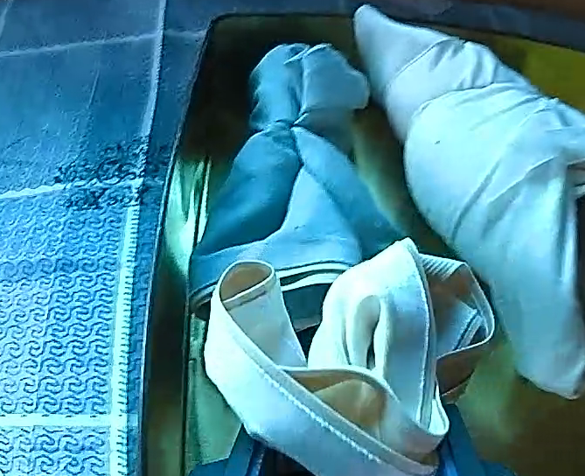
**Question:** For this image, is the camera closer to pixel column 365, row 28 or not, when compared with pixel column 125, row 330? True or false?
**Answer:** false

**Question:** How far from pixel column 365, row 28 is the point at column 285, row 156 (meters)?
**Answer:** about 0.076 meters

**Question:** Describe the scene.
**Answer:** Folded and twisted pieces of cloth in blue-grey, white and cream lie on a shiny, yellowish surface with a dark edge. To the left is a blue patterned covering with pale lines, and dark gripper parts show at the bottom.

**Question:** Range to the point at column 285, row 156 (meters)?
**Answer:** about 0.184 meters

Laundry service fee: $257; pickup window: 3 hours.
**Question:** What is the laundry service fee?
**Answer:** $257

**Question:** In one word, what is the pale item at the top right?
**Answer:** Cloth

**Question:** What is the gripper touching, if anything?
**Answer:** A cream-coloured fabric strip or band

